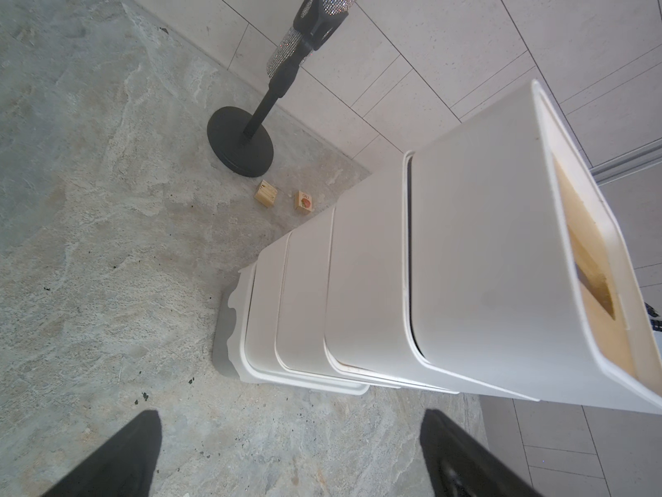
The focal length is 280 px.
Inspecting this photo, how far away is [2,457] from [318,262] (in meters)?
0.281

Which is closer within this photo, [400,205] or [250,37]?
[400,205]

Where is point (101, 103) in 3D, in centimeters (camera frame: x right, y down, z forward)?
(-27.9, -16.6, 30.9)

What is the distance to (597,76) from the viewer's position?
562mm

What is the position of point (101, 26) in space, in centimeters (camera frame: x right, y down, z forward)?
(-30.2, -27.5, 33.9)

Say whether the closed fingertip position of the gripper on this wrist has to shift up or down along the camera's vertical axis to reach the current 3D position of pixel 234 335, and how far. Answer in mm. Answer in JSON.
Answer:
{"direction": "down", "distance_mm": 26}

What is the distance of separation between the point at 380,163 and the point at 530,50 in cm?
30.4

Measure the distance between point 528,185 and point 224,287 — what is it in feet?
1.046

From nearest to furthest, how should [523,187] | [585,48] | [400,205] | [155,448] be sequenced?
1. [155,448]
2. [523,187]
3. [400,205]
4. [585,48]

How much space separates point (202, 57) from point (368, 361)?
0.509 metres

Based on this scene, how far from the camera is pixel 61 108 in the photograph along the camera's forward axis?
0.277m

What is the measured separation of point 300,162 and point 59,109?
0.347m

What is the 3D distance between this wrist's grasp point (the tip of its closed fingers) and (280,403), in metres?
0.292

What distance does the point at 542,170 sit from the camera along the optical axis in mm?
118

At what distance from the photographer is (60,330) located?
220 mm

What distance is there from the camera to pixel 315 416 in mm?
376

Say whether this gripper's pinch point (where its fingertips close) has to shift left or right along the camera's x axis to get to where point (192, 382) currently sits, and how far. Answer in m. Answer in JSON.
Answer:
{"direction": "left", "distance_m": 0.140}

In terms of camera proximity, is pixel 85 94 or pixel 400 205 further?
pixel 85 94

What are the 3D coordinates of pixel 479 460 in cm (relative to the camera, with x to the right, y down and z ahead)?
(3.6, 4.9, 7.1)

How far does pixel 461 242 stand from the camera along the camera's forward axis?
5.14 inches

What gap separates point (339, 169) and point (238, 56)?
0.270m

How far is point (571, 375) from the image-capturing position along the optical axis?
0.332 feet

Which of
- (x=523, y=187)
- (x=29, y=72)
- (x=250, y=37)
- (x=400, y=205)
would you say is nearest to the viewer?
(x=523, y=187)

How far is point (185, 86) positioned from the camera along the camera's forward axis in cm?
40.1

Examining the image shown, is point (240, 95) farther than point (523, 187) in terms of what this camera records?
Yes

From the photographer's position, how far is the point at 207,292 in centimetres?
32.7

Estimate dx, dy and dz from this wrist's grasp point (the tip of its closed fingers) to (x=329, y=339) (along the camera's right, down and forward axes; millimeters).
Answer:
(11, -2, 79)
